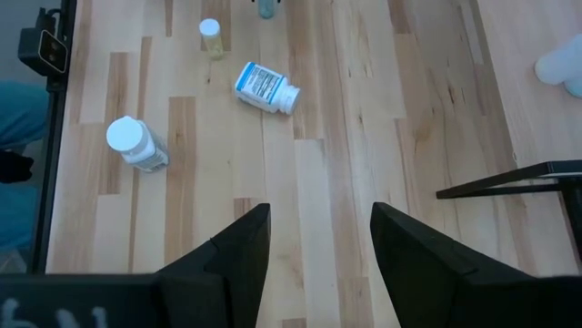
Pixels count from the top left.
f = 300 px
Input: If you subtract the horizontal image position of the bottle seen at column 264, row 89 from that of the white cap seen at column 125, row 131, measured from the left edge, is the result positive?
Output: no
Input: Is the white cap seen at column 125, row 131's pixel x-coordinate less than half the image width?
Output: yes
